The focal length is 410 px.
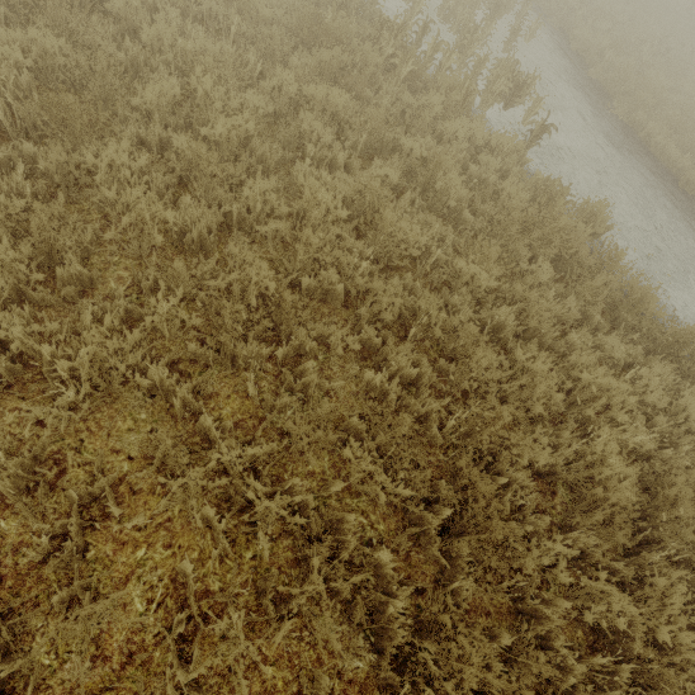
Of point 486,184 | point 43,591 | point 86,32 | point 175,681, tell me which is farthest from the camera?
point 486,184

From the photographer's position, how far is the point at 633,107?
37.1 feet

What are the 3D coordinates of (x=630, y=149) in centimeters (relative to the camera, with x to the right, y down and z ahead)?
(722, -504, 1025)

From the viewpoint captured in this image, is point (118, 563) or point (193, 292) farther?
point (193, 292)

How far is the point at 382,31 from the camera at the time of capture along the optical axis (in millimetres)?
6781

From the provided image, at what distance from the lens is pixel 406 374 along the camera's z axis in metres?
3.88

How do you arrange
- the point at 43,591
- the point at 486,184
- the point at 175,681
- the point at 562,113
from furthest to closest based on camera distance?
1. the point at 562,113
2. the point at 486,184
3. the point at 43,591
4. the point at 175,681

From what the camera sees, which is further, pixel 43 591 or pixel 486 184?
pixel 486 184

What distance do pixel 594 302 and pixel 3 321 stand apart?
6055mm

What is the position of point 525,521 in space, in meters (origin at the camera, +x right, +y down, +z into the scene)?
(1.63, 1.59, 3.66)

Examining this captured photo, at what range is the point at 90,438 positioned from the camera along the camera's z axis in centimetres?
292

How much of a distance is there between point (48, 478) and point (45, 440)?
0.36 meters

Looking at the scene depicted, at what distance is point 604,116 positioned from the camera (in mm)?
10846

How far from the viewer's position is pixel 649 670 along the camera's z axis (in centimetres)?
313

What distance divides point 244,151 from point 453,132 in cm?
363

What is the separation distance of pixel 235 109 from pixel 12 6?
2706 mm

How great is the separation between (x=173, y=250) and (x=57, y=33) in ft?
9.75

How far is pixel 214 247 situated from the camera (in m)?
4.14

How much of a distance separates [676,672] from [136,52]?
25.9ft

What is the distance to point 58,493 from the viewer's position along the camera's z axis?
270cm

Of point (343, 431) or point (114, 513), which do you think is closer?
point (114, 513)

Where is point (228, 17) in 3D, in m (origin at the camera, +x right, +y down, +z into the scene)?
(-1.68, -4.69, 5.86)

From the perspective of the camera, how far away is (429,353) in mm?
4412
